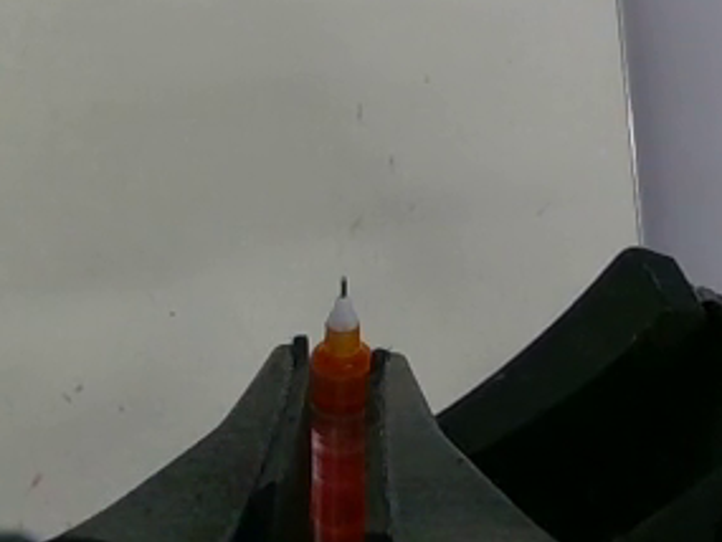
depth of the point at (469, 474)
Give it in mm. 96mm
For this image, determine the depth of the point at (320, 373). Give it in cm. 13.0cm
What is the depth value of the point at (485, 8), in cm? 63.7cm
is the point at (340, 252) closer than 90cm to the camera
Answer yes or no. yes
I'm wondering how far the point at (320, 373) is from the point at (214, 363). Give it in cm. 36.1cm
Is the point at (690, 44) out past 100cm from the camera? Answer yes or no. no
